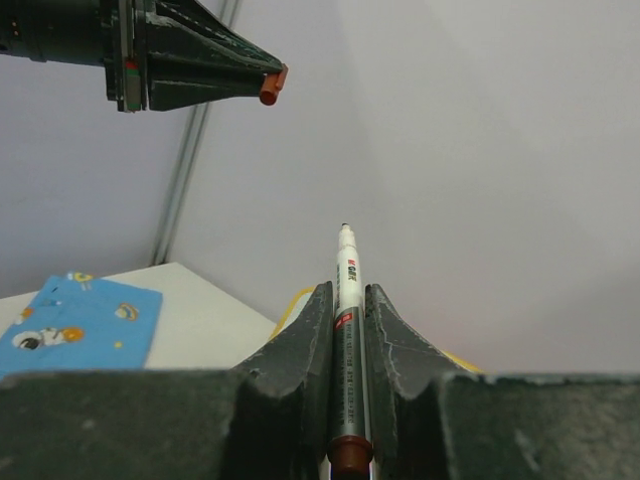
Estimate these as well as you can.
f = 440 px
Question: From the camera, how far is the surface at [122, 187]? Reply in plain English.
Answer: The surface at [122, 187] is at a depth of 0.880 meters.

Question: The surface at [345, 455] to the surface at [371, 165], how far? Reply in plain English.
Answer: The real-world distance between the surface at [345, 455] and the surface at [371, 165] is approximately 0.743 meters.

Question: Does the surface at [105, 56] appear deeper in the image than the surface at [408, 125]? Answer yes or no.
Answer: no

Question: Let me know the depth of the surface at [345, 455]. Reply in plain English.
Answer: Along the camera's viewing axis, the surface at [345, 455] is 0.090 meters out.

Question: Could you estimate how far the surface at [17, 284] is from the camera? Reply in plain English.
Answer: The range from the camera to the surface at [17, 284] is 0.783 meters.

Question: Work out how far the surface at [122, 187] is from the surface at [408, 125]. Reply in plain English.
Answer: The straight-line distance between the surface at [122, 187] and the surface at [408, 125] is 0.563 meters.

